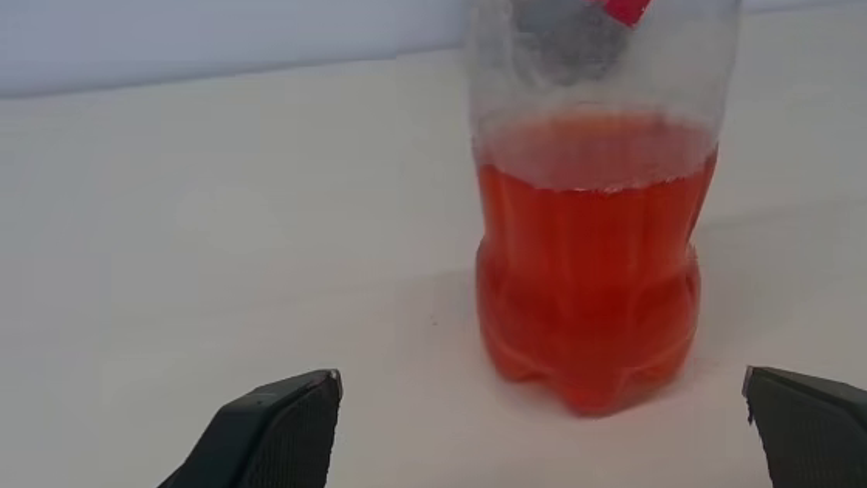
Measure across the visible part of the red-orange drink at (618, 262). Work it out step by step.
Physical size ≈ 6.1 cm
Edges: (479, 262), (695, 262)
Size in the image = 695 - 479 = 216 px
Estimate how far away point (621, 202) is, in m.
0.139
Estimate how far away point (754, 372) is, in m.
0.106
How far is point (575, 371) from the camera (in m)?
0.168
